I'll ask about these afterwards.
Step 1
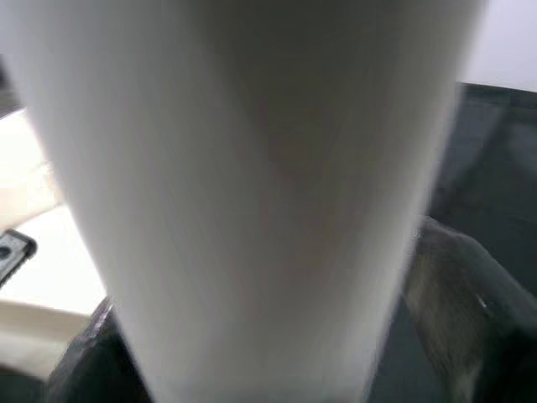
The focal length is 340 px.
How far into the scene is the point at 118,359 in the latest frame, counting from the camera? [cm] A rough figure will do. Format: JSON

{"result_cm": 6}

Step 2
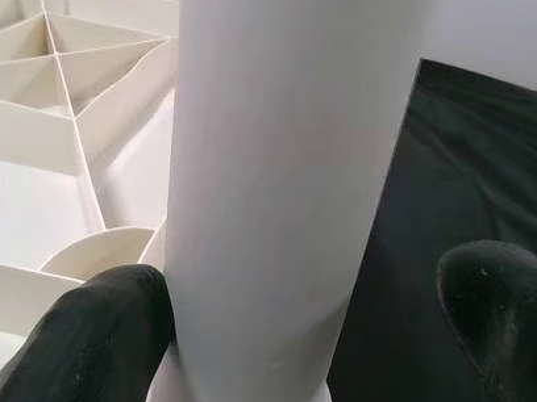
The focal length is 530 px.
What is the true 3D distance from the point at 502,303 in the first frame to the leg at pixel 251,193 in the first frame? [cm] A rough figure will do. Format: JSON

{"result_cm": 5}

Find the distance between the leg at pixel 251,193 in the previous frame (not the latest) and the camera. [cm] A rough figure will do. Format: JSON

{"result_cm": 5}

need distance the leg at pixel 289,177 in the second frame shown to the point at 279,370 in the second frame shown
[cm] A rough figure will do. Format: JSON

{"result_cm": 4}

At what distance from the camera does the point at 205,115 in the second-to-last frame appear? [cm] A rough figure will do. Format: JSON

{"result_cm": 4}

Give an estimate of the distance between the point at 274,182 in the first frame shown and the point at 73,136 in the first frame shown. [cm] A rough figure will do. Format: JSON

{"result_cm": 3}

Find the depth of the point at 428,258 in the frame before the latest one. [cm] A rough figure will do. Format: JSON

{"result_cm": 7}

